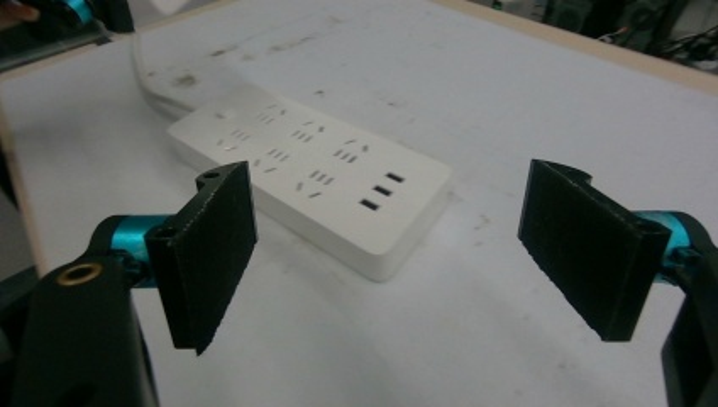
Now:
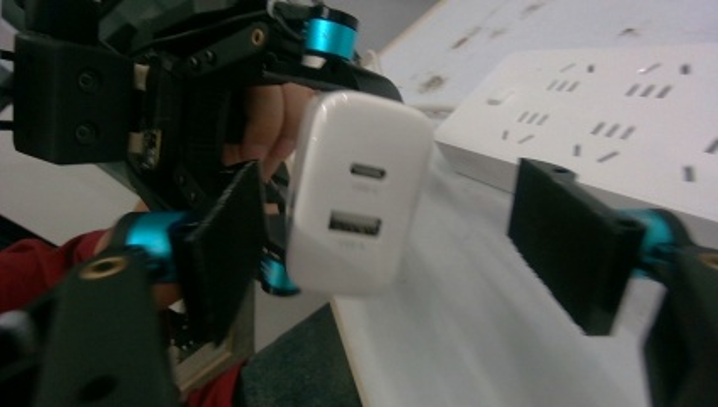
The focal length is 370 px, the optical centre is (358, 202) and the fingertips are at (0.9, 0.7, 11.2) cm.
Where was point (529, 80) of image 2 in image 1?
[248, 108]
